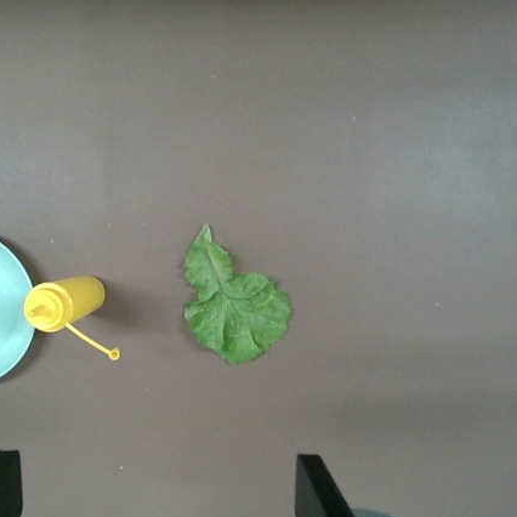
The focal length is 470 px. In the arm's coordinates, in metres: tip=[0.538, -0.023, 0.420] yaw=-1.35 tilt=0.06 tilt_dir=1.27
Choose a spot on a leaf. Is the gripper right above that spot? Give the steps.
Leaf: pixel (240, 314)
Going straight down, the gripper lands at: (199, 313)
Gap right in the picture ≈ 0.051 m
Gap up in the picture ≈ -0.002 m
Picture right, in the arm's axes = (cos(yaw), sin(yaw)) = (cos(-1.35), sin(-1.35)) = (0.219, -0.976)
Picture up, in the arm's axes = (-sin(yaw), cos(yaw)) = (0.976, 0.219)
Move = gap right × picture right + gap up × picture up = 0.051 × (0.219, -0.976) + (-0.002) × (0.976, 0.219) = (0.009, -0.050) m
New position = tip + move = (0.538, -0.023) + (0.009, -0.050) = (0.547, -0.073) m
Length of the move = √(0.009² + (-0.050)²) = 0.051 m
Lined up (within 0.02 m)? 0.051 ≥ 0.02, so no
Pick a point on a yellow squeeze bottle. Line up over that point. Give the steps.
Yellow squeeze bottle: pixel (54, 304)
Going straight down, the gripper lands at: (199, 313)
Gap right in the picture ≈ -0.130 m
Gap up in the picture ≈ 0.028 m
Picture right, in the arm's axes = (cos(yaw), sin(yaw)) = (cos(-1.35), sin(-1.35)) = (0.219, -0.976)
Picture up, in the arm's axes = (-sin(yaw), cos(yaw)) = (0.976, 0.219)
Move = gap right × picture right + gap up × picture up = -0.130 × (0.219, -0.976) + 0.028 × (0.976, 0.219) = (-0.001, 0.133) m
New position = tip + move = (0.538, -0.023) + (-0.001, 0.133) = (0.537, 0.110) m
Length of the move = √((-0.001)² + 0.133²) = 0.133 m
Already lined up (within 0.02 m)? 0.133 ≥ 0.02, so no
